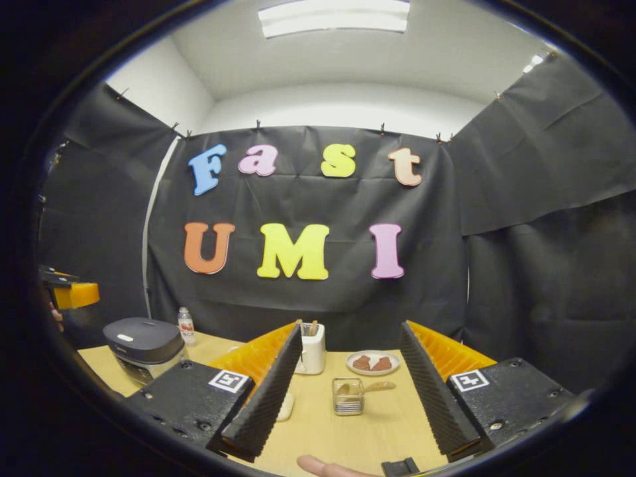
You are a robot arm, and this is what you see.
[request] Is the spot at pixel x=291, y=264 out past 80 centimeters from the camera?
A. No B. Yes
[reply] B. Yes
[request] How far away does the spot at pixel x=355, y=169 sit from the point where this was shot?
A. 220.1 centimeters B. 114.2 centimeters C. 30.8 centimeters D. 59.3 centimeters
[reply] B. 114.2 centimeters
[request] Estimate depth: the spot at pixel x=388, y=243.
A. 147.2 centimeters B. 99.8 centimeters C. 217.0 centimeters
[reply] B. 99.8 centimeters
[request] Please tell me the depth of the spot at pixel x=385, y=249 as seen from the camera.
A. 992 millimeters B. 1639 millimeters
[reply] A. 992 millimeters
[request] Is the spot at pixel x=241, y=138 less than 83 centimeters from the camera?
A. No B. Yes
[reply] A. No
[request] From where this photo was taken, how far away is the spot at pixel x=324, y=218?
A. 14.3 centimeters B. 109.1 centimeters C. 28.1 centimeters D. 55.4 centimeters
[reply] B. 109.1 centimeters
